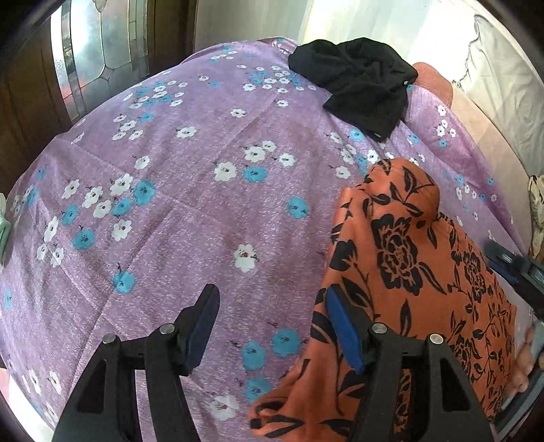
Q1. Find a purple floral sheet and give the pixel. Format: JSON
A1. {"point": [189, 211]}

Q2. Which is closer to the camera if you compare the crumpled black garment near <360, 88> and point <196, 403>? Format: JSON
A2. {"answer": "point <196, 403>"}

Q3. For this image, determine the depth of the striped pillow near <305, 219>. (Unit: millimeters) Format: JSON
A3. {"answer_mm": null}

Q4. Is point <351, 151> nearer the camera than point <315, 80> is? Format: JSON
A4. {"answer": true}

